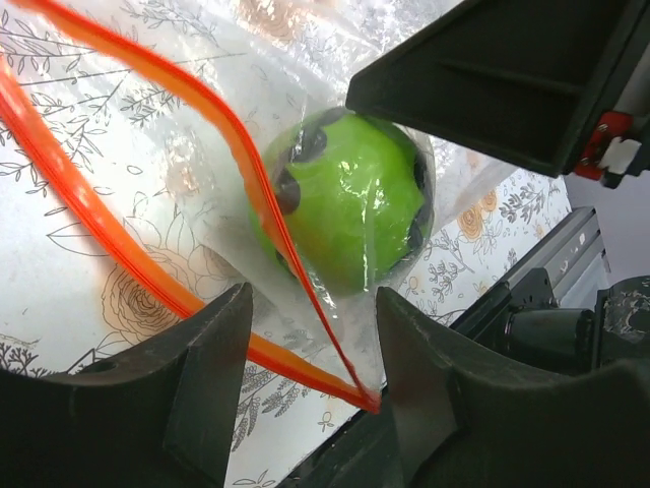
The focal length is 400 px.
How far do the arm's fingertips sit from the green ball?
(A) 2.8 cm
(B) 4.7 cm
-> B
